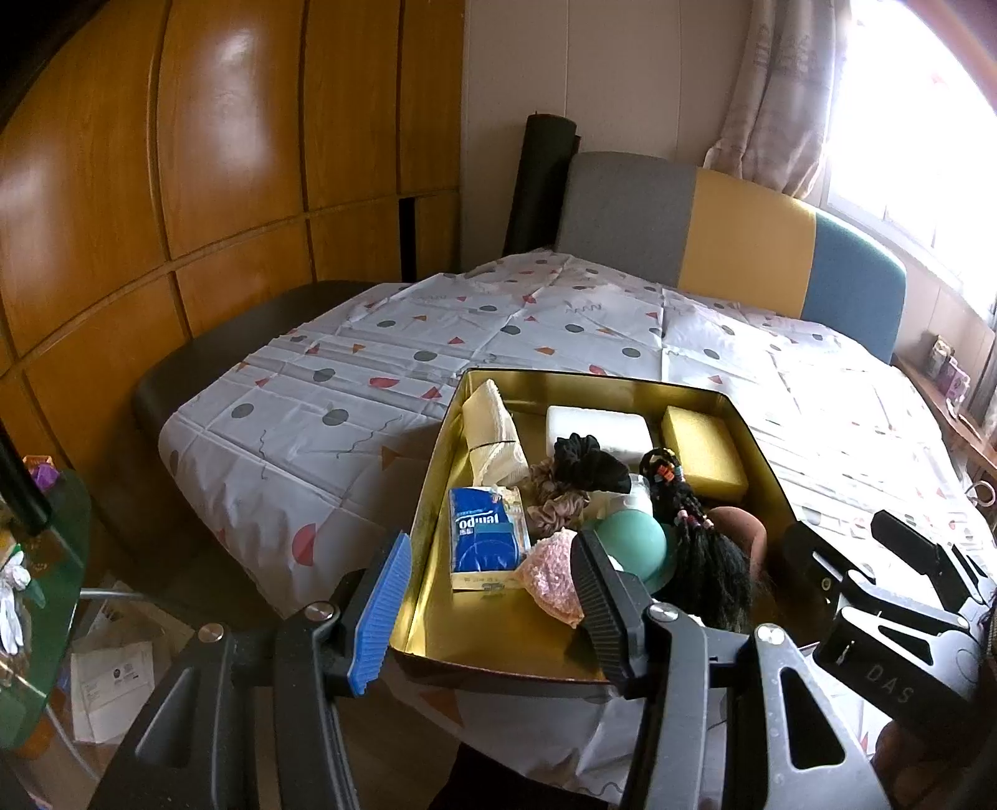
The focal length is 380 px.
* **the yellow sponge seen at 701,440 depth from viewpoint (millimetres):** 318
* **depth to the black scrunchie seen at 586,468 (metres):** 0.28
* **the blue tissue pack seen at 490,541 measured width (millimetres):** 52
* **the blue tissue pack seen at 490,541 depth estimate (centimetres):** 24
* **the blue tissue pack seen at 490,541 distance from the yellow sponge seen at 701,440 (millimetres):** 219
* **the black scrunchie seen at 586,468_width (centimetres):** 5
